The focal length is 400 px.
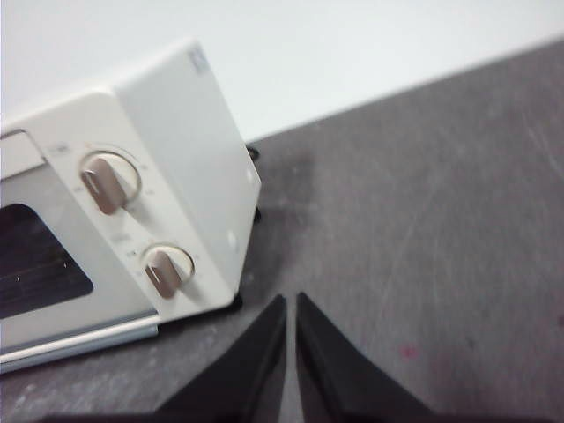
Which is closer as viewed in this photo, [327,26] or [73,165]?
[73,165]

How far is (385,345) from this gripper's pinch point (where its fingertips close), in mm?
160

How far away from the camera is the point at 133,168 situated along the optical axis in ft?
0.805

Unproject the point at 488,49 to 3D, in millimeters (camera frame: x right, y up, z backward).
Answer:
(320, 258, -639)

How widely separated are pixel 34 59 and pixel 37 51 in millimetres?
16

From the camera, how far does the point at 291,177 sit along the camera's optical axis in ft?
1.742

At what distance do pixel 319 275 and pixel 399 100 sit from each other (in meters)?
0.403

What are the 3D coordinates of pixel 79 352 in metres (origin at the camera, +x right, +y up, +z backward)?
(-0.178, -0.121, -0.340)

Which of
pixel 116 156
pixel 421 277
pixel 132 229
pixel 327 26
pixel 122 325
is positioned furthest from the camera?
pixel 327 26

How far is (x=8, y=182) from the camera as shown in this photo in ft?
0.842

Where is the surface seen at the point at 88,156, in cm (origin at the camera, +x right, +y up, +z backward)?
(-12.2, 3.3, -24.3)

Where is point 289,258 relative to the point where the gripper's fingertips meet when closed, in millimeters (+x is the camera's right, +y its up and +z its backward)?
(-1, -16, -252)

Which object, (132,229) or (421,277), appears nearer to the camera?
(132,229)

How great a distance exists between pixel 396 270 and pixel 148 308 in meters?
0.197

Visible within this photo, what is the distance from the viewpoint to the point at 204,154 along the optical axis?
0.323 metres

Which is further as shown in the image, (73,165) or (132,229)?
(132,229)

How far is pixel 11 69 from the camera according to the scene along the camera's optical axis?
68.1 centimetres

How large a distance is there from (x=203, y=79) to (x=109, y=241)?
17.7cm

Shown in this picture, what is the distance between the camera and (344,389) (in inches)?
2.78

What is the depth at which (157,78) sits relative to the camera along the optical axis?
27.8 centimetres

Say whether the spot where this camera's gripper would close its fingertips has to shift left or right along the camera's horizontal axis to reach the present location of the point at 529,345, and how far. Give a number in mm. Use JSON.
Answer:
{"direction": "right", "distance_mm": 135}

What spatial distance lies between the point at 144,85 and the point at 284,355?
0.213 metres

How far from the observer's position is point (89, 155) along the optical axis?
0.243m

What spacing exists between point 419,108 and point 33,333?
1.739 feet

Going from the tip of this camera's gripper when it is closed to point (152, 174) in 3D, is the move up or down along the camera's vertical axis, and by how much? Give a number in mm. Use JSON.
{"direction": "up", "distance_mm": 52}

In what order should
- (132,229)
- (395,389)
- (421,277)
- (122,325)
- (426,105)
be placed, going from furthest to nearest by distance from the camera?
(426,105) > (122,325) > (421,277) > (132,229) > (395,389)

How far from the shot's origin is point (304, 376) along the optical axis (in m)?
0.099
